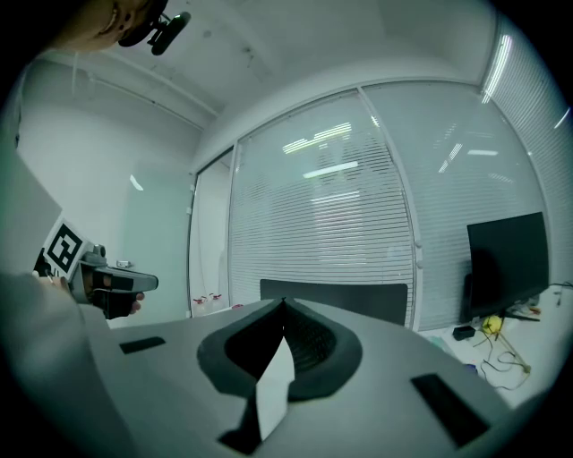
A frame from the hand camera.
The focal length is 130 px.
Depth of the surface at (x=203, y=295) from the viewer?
about 1.766 m
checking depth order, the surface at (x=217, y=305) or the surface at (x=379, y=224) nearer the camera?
the surface at (x=379, y=224)
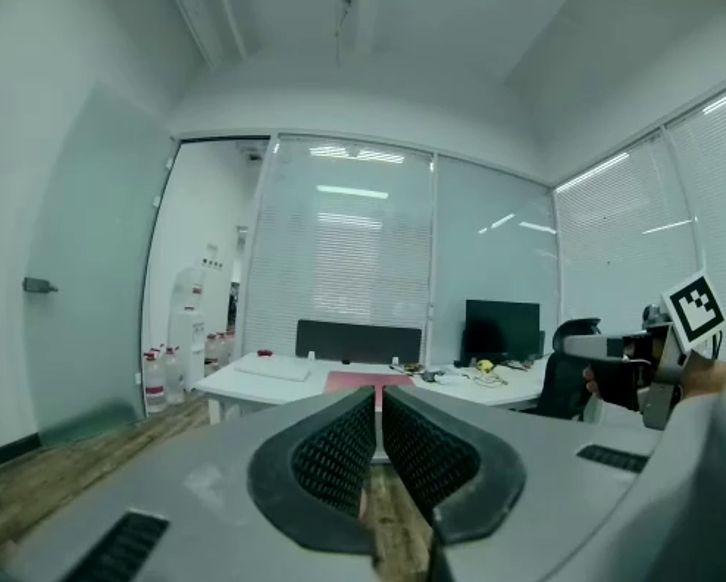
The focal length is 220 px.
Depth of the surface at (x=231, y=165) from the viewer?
about 2.556 m
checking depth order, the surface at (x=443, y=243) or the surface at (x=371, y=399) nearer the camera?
the surface at (x=371, y=399)
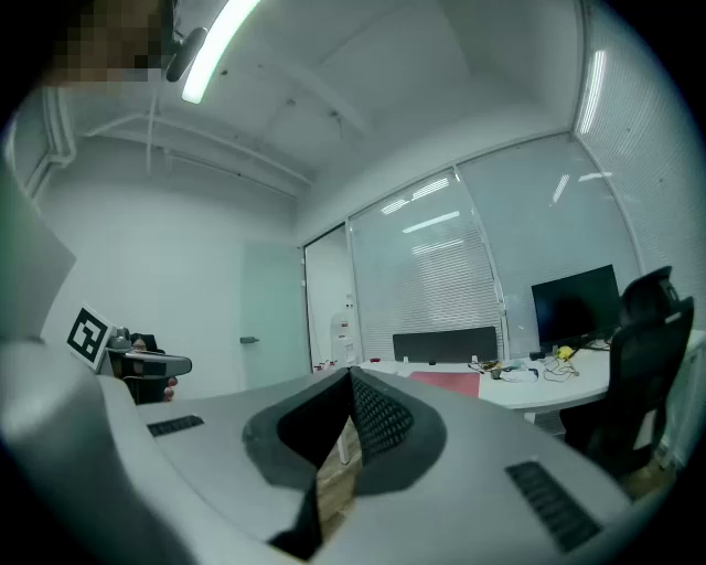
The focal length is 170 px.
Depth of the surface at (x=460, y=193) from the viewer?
about 1.114 m
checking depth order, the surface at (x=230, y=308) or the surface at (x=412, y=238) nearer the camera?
the surface at (x=412, y=238)
